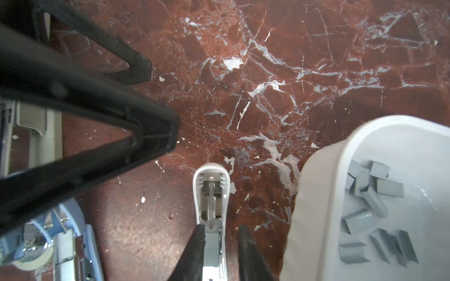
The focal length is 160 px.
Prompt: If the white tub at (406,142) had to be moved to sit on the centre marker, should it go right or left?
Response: left

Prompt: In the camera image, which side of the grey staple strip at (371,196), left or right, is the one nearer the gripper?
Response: left

